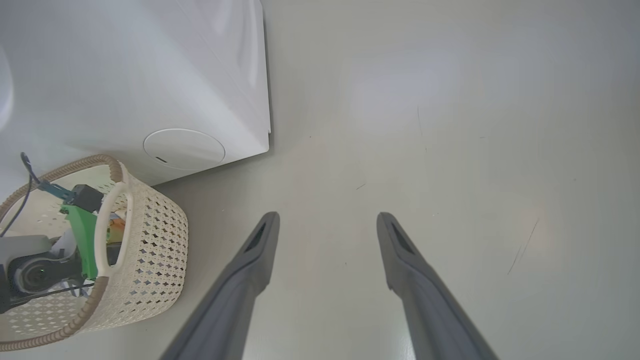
- depth from camera for the washing machine at [150, 75]
In inches, please.
- 9.3 inches
- From the camera's point of view, is pixel [160, 75] more than 20 inches away? True or false?
- false
- depth from camera for the basket at [150, 260]
In inches, please.
- 12.0 inches
- How far would I have to move to get from the washing machine at [150, 75] to the basket at [150, 260] in a straight line, in inches?
- 8.6 inches
- The floor at [450, 150]: more than 7.9 inches from the lens or not? True or false?
- true
